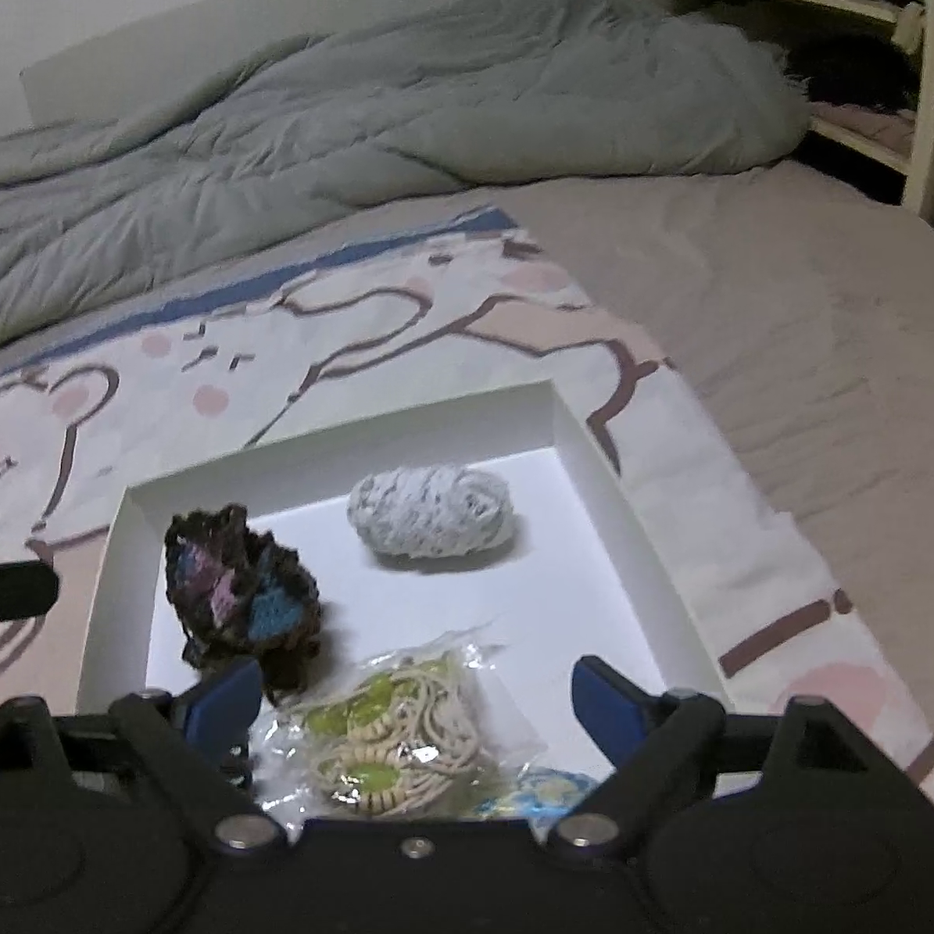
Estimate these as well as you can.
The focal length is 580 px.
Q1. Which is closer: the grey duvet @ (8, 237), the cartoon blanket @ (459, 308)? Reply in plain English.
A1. That's the cartoon blanket.

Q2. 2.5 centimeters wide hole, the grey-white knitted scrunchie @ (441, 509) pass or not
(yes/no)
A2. no

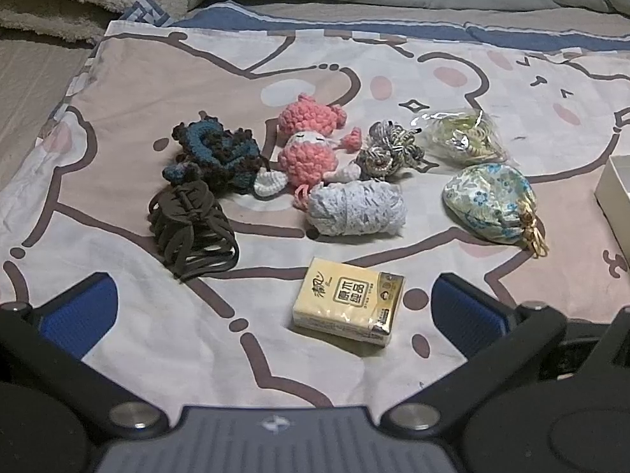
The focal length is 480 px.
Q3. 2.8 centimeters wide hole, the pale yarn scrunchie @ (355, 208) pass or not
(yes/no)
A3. no

